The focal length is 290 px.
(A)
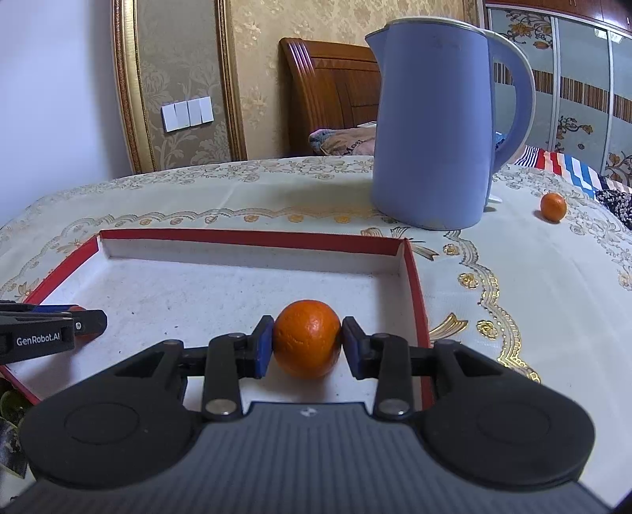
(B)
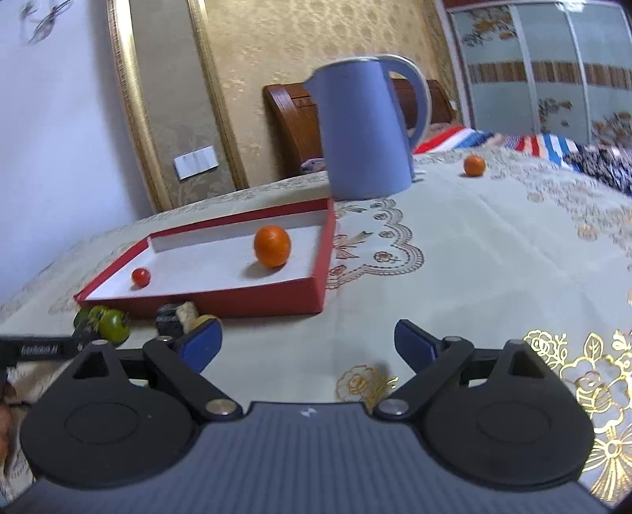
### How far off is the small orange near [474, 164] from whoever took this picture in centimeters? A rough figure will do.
45 centimeters

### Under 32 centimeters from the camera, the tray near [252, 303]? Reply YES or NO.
YES

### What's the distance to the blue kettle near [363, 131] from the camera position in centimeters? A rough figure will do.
43 centimeters

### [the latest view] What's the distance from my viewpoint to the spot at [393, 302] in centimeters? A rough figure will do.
22 centimeters

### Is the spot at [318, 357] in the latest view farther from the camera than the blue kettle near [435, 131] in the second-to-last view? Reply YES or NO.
NO

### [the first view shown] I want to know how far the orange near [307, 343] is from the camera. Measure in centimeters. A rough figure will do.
12 centimeters

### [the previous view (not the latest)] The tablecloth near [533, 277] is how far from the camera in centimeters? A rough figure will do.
22 centimeters

